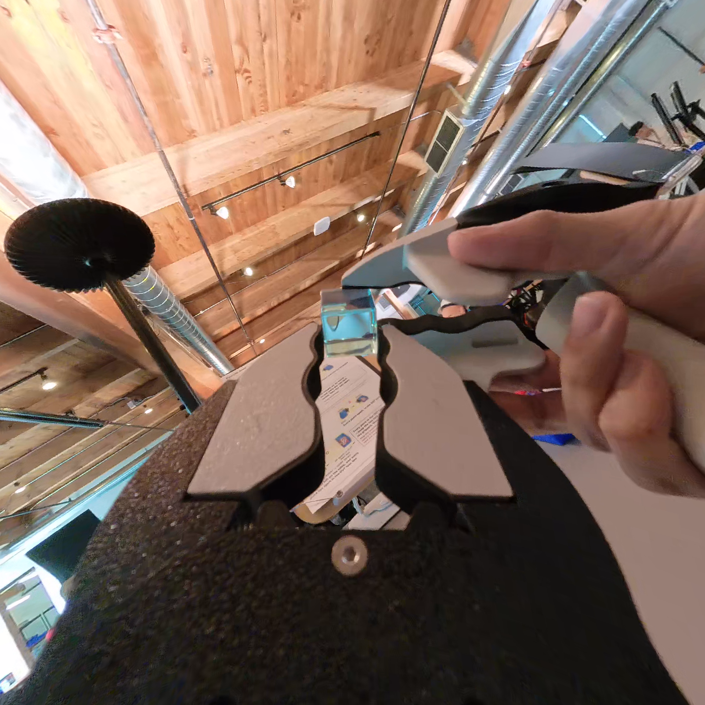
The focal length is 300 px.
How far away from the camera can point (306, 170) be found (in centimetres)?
356.5

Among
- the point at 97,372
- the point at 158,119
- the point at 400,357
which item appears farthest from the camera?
the point at 97,372

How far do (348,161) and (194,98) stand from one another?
6.976 ft

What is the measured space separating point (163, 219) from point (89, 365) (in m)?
2.420

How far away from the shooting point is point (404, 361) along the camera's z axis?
0.332 feet

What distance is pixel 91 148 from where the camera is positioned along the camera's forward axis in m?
2.097

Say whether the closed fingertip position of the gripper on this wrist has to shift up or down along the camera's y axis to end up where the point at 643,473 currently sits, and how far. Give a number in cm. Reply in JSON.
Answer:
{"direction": "down", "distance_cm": 4.5}

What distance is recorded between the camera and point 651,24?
4.509 m

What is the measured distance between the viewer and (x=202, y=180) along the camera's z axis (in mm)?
2391

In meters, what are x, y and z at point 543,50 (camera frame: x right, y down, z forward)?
(2.855, -4.505, 4.418)

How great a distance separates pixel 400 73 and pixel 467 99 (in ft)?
2.583

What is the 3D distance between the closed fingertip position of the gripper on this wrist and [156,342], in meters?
1.046

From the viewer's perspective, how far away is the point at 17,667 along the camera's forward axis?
420.4 centimetres

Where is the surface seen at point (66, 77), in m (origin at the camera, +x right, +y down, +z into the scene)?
(-1.687, -1.622, 1.745)

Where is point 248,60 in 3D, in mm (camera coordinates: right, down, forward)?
(-794, -2223, 2248)

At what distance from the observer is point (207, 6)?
1.873m

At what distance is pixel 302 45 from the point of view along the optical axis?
7.911ft

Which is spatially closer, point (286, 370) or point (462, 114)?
point (286, 370)

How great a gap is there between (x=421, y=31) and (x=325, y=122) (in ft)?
4.833

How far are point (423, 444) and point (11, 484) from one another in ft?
23.309

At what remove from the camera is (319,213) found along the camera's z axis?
398.3cm

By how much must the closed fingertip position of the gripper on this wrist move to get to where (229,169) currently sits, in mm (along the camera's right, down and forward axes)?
(-1020, -1511, 2315)

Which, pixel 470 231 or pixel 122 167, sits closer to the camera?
pixel 470 231

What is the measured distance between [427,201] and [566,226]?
200.08 inches

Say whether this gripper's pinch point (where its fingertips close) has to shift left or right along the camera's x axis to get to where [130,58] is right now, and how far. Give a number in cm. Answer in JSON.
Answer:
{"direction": "left", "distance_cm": 138.8}

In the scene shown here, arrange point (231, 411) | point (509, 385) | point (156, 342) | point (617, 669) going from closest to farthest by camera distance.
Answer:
point (617, 669), point (231, 411), point (509, 385), point (156, 342)

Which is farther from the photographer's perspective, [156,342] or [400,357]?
[156,342]
